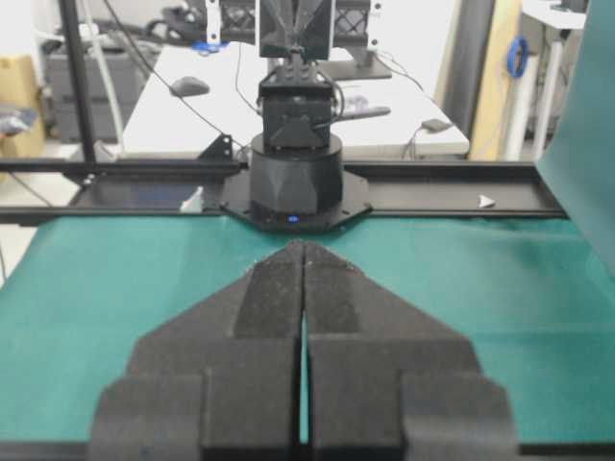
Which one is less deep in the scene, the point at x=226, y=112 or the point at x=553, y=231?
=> the point at x=553, y=231
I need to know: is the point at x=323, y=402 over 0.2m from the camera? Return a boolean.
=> false
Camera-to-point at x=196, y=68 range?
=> 1.530m
